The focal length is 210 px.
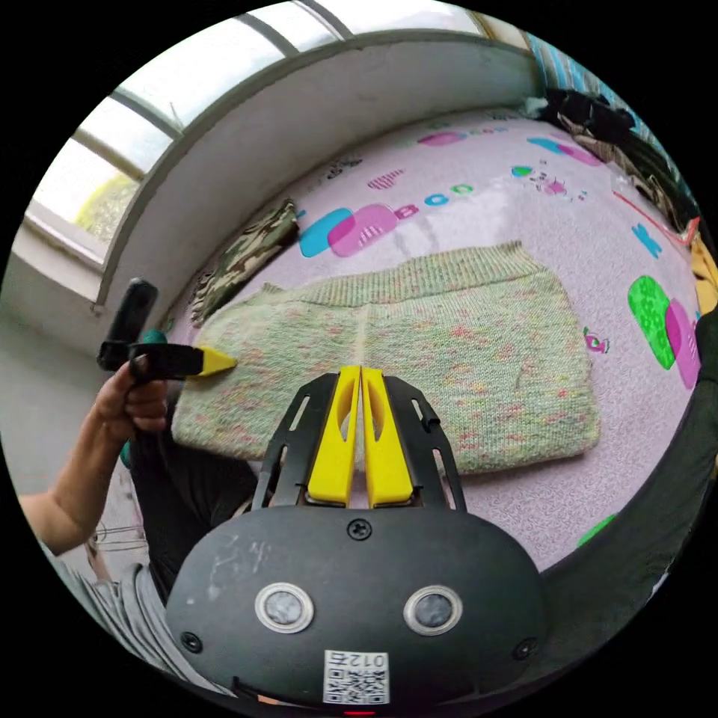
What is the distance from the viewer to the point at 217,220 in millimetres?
744

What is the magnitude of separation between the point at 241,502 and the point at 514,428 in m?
0.370

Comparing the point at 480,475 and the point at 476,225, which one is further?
the point at 476,225

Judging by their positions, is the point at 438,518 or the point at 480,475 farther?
the point at 480,475

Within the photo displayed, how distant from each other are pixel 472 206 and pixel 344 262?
30.3 cm

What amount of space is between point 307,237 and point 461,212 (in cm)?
40.0

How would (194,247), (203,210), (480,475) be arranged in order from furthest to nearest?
(194,247)
(203,210)
(480,475)

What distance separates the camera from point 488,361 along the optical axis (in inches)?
8.07

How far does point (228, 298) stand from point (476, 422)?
2.424 ft

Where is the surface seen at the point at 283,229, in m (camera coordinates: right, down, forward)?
(-0.230, -0.397, 0.516)

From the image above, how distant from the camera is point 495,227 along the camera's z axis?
293 millimetres

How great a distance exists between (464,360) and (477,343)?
24 mm

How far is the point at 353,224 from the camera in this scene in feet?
1.462

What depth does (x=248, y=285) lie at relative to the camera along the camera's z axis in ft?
1.853

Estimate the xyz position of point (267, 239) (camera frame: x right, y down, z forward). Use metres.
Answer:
(-0.288, -0.386, 0.539)

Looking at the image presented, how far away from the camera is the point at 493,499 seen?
0.186m

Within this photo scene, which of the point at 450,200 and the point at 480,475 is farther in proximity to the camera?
the point at 450,200

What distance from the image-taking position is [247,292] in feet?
1.823

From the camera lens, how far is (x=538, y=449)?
0.511 ft

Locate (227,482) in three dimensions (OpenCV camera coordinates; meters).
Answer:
(-0.214, 0.187, 0.265)

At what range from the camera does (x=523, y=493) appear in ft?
0.563

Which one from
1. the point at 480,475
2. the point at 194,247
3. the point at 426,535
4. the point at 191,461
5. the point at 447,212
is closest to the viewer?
the point at 426,535

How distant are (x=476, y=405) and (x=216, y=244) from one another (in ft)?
4.308
